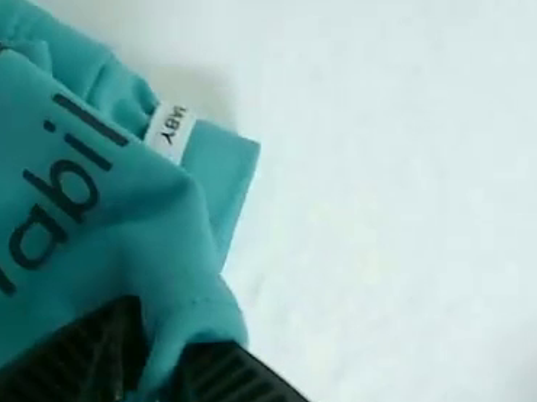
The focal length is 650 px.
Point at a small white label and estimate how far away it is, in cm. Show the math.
Pixel: (171, 128)
Endpoints: (149, 123), (188, 138)
Size in pixels = √((188 − 149)² + (138 − 123)²) = 42 px
True size ≈ 1.0 cm
Distance = focal length × true size / size in pixels = 650 × 1.0 / 42 = 15.5 cm
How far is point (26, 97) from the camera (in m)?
0.149
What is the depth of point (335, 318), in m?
0.190
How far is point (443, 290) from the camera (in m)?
0.188
